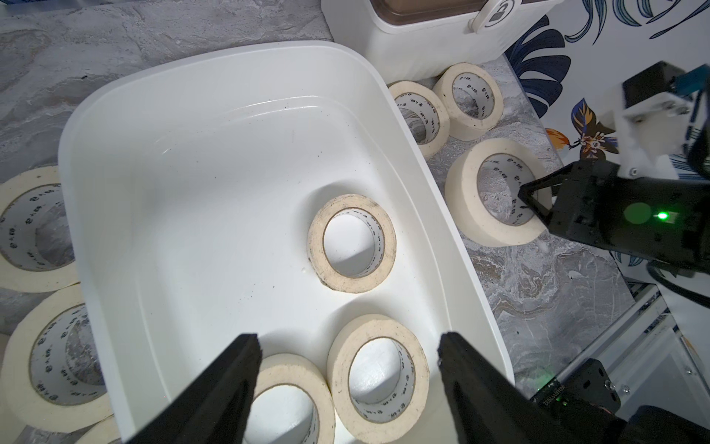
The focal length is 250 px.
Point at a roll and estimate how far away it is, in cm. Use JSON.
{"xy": [378, 423], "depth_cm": 26.7}
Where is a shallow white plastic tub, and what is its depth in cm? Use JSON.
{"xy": [208, 151], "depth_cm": 32.0}
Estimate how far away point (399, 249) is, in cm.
35.1
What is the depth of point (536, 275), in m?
0.40
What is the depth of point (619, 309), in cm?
41.7
